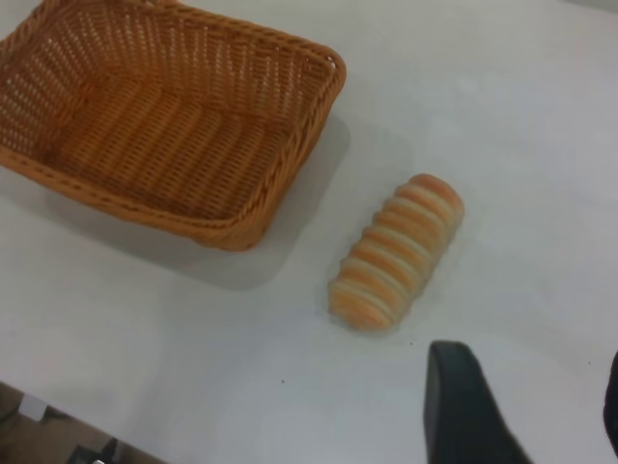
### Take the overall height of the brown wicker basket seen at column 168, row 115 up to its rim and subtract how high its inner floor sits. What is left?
9 centimeters

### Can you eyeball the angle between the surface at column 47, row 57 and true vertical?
4 deg

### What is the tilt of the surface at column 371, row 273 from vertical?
82 deg

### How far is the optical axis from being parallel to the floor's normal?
29 deg

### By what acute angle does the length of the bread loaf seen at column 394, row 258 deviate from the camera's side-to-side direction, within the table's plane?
58 deg

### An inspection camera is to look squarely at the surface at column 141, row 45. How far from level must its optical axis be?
14 deg

